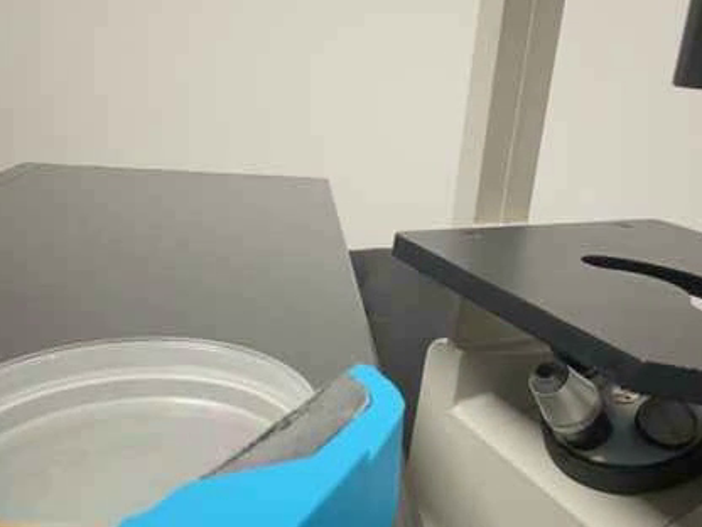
Let me know the depth of the spot at (x=601, y=502). Give it in centimetres. Answer in JSON.
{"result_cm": 31.0}

Estimate the distance from the camera to the spot at (x=410, y=188). Give it in centimetres. Answer in JSON.
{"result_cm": 122.4}

What's the as-the-crow-flies distance from the spot at (x=601, y=502) to the spot at (x=356, y=333), in centimetres? Answer in JSON.
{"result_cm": 12.9}

Which has the larger distance to the camera, the spot at (x=98, y=29) or the spot at (x=356, y=333)? Answer in JSON.
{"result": "spot at (x=98, y=29)"}

Need to know the nearer one: the spot at (x=242, y=9) or the spot at (x=481, y=402). Answer in JSON.
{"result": "spot at (x=481, y=402)"}

Tell me how far into the scene the spot at (x=496, y=117) sits, measured from the camera. Give it in centimetres. Answer in JSON.
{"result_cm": 41.9}

I'd like to know the distance between the spot at (x=496, y=117) and the spot at (x=242, y=9). Give it in centimetres. Answer in JSON.
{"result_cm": 82.1}

how far between the spot at (x=98, y=29) and the spot at (x=410, y=188)
Give it in centimetres. Answer in JSON.
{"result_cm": 53.4}

